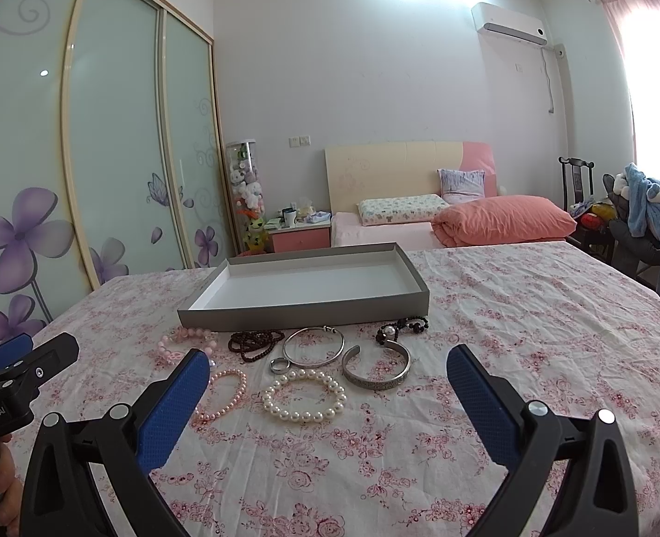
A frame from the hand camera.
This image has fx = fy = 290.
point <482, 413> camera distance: 7 cm.
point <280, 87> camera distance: 201 cm.
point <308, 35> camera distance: 183 cm.
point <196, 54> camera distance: 160 cm.
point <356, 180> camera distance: 221 cm.
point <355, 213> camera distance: 226 cm.
